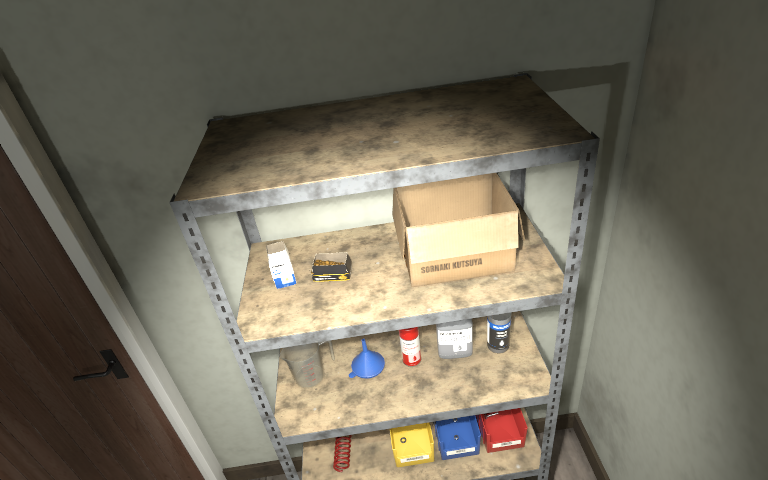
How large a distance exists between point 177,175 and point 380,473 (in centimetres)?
126.1

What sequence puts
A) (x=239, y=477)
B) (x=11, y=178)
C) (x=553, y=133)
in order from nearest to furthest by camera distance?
(x=553, y=133)
(x=11, y=178)
(x=239, y=477)

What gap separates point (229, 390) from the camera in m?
2.07

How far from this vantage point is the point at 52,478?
2119 mm

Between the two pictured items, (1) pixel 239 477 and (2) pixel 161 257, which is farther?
(1) pixel 239 477

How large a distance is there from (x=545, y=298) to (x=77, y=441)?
1902mm

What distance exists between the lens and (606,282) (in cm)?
189.4

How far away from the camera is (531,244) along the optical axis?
4.809ft

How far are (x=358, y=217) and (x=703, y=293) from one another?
1.01m

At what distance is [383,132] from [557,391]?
0.95 metres

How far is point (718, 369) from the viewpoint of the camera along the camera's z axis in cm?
131.8

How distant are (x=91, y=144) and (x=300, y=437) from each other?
1053 millimetres

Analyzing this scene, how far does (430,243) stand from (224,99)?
694mm

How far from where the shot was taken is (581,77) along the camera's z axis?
145.0cm

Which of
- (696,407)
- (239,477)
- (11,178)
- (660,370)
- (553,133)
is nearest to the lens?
(553,133)

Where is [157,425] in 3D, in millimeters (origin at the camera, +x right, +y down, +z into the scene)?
(-902, 739, 1989)

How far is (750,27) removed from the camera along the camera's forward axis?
1.05 m

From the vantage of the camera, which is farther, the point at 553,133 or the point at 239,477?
the point at 239,477

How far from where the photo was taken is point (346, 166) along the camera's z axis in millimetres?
1073

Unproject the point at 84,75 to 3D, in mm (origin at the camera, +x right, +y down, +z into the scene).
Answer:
(-784, -431, 1307)

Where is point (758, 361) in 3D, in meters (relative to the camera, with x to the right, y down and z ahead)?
(0.877, 0.284, 1.169)

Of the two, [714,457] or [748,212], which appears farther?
[714,457]

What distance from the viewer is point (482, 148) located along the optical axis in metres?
1.07
